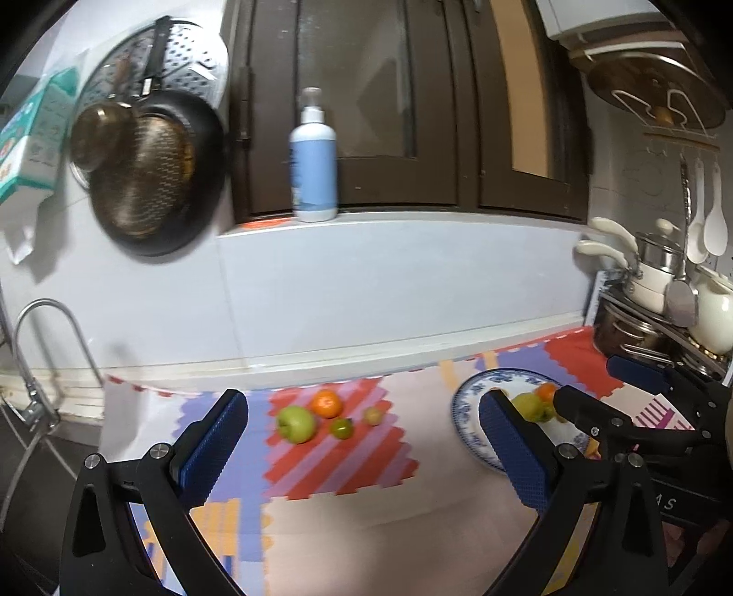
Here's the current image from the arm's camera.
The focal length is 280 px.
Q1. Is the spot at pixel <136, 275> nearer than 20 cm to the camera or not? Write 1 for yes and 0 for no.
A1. 0

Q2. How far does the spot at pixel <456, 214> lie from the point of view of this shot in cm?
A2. 41.6 cm

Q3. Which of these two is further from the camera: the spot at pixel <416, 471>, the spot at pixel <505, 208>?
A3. the spot at pixel <505, 208>

